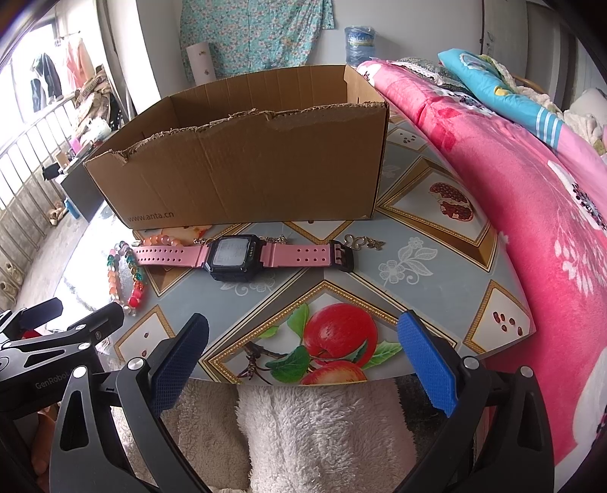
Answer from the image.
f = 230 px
the tabletop at (417, 266) z-depth:
17.9 centimeters
open cardboard box position in the image:
(247, 171)
pink-strapped watch pixel:
(237, 256)
